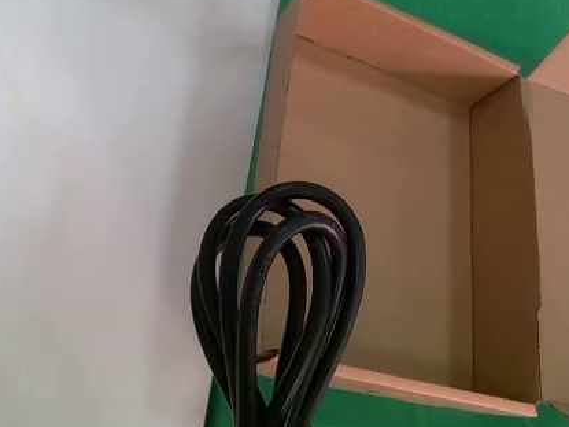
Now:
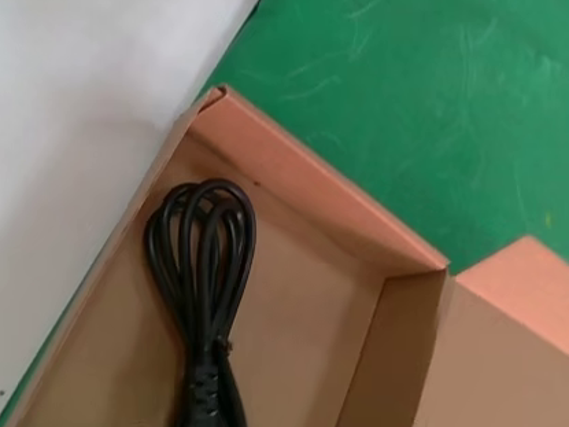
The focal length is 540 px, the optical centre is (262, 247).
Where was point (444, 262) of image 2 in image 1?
[516, 69]
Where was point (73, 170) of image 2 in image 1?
[215, 87]
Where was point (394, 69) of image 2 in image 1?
out of view
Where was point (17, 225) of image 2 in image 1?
[193, 134]
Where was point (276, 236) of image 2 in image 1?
[375, 95]
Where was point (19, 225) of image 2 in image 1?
[195, 133]
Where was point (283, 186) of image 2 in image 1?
[369, 50]
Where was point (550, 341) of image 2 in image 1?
out of view
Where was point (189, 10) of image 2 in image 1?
out of view
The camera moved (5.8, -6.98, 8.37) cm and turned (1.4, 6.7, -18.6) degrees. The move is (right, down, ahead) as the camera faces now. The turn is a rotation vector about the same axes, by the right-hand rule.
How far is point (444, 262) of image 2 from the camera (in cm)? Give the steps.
In image 1: (516, 69)
Lens distortion: small
Corrected for the turn = (516, 69) rotated by (-1.4, -6.7, 18.6) degrees = (480, 167)
Disparity in y = 167 - 262 = -95 px
Pixels from centre = 167 - 247 = -80 px
Depth = (focal length * move down - pixels from centre * move ahead) / disparity = (540 * (-6.98) - (-80) * 8.37) / (-95) = (-3769.2 - (-669.6)) / (-95) = -3099.6 / (-95) = 32.6 cm
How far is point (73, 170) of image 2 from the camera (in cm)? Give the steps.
In image 1: (215, 87)
Lens distortion: small
Corrected for the turn = (215, 87) rotated by (-1.4, -6.7, 18.6) degrees = (204, 82)
Disparity in x = 204 - 73 = 131 px
Pixels from centre = 204 - 262 = -58 px
Depth = (focal length * move right - pixels from centre * move ahead) / disparity = (540 * 5.8 - (-58) * 8.37) / 131 = (3132 - (-485.46)) / 131 = 3617.46 / 131 = 27.6 cm
